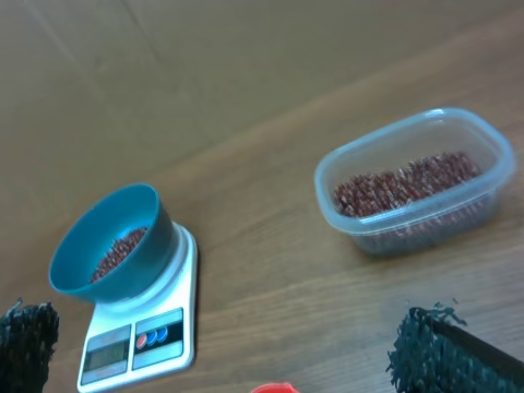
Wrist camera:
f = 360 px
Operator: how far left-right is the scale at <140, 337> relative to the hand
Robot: left by 105 mm
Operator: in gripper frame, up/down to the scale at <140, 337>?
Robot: down by 247 mm
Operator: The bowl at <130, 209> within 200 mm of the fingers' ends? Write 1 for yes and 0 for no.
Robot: 0
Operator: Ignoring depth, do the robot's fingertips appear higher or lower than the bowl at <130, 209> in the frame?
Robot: lower
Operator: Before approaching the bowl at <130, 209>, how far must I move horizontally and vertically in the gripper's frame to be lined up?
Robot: left by 148 mm, down by 161 mm
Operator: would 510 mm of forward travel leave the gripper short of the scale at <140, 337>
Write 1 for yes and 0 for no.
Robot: 0
